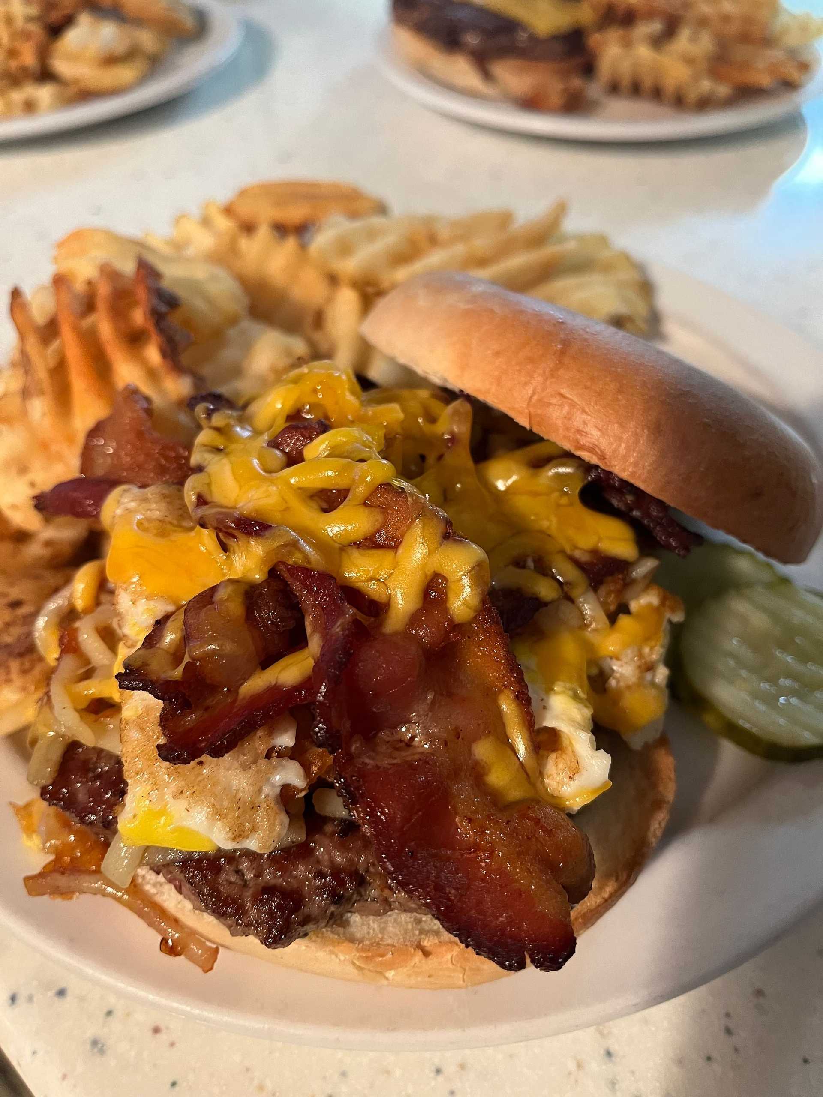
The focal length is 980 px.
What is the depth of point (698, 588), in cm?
22.0
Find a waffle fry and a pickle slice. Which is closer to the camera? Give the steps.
Waffle fry: pixel (177, 274), depth ≈ 24.8 cm
Pickle slice: pixel (711, 573), depth ≈ 22.1 cm
Comparison: 22.1 < 24.8
Closer to the camera: pickle slice
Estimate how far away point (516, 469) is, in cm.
19.3
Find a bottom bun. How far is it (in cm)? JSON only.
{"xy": [424, 938], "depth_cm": 16.7}
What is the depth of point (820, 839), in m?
0.172
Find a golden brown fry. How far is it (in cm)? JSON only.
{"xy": [82, 355], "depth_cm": 22.0}
